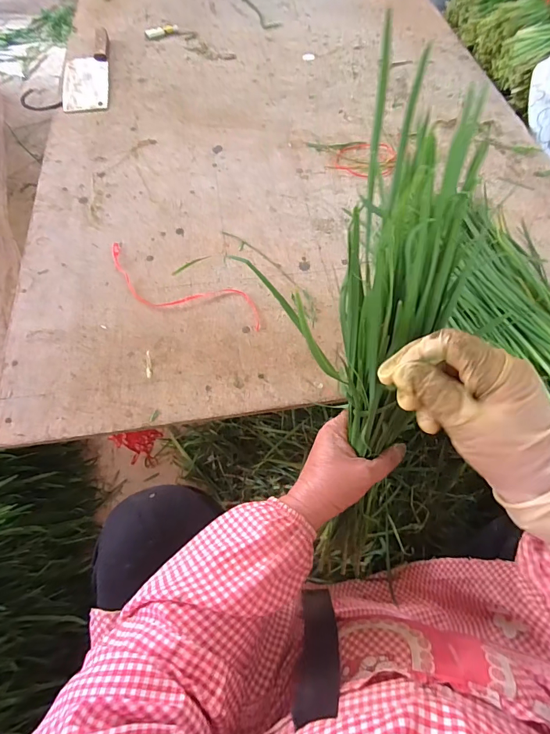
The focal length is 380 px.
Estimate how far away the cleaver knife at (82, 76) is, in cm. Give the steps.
Edge pixels: (97, 29), (97, 111)
Actual size parallel to the image plane ≈ 17.5 cm
Size in the image = 111 - 29 = 82 px
Depth = focal length · actual size / size in the image = 380 · 17.5 / 82 = 81.1 cm
